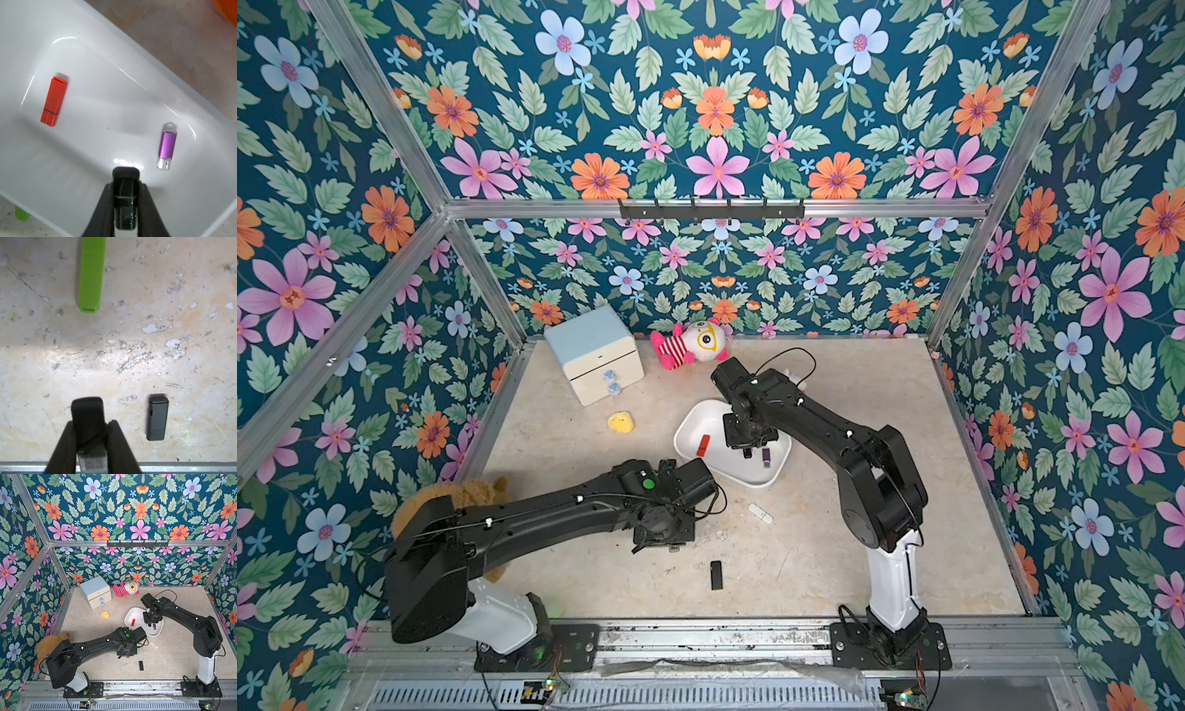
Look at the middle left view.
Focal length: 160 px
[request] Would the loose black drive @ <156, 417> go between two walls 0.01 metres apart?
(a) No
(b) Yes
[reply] (a) No
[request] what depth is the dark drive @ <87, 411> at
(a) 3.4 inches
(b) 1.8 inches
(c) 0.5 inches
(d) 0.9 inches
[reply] (a) 3.4 inches
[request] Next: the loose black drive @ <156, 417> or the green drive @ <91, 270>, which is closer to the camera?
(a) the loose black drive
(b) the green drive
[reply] (b) the green drive
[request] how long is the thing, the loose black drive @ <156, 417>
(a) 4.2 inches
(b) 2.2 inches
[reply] (b) 2.2 inches
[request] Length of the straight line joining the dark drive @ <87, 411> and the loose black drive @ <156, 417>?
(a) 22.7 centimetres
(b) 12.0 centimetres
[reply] (b) 12.0 centimetres
